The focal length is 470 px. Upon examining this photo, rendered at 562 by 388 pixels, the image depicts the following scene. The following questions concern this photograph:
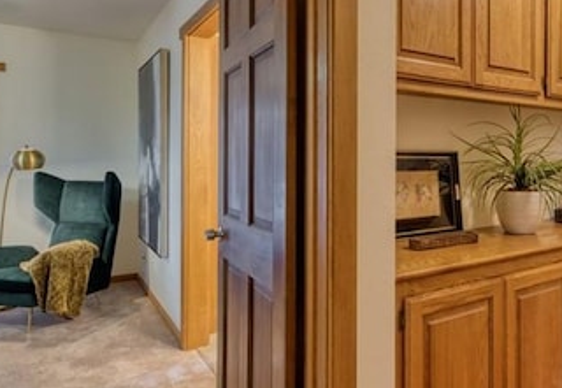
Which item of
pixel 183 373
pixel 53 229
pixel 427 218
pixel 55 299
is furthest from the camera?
pixel 53 229

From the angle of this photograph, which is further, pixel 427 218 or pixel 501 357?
pixel 427 218

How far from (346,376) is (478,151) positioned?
1.37 meters

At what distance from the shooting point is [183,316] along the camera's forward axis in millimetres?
3143

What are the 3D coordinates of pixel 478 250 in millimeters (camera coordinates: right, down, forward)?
(717, 203, 1615)

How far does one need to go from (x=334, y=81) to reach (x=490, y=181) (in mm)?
1368

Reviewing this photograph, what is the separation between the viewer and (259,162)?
1.54m

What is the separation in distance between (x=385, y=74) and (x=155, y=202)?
9.45 feet

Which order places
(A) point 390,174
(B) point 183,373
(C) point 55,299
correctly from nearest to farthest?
1. (A) point 390,174
2. (B) point 183,373
3. (C) point 55,299

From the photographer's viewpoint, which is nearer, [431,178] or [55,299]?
[431,178]

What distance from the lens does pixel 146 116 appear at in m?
4.00

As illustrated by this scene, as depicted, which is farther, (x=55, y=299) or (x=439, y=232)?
(x=55, y=299)

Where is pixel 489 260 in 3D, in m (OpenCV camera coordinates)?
(0.70, 0.22, 1.48)

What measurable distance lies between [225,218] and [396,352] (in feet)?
2.73

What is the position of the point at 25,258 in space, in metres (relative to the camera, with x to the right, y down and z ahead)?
(-1.87, 0.47, 4.03)

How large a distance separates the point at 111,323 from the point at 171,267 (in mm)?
685

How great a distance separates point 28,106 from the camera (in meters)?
4.63

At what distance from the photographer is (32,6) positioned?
3827 mm

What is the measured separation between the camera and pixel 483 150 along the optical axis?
2125 millimetres

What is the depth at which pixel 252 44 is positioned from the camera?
1.58 metres

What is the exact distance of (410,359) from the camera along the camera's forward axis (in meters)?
1.37

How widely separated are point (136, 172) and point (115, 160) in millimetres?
233

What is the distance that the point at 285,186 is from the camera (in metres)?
1.29
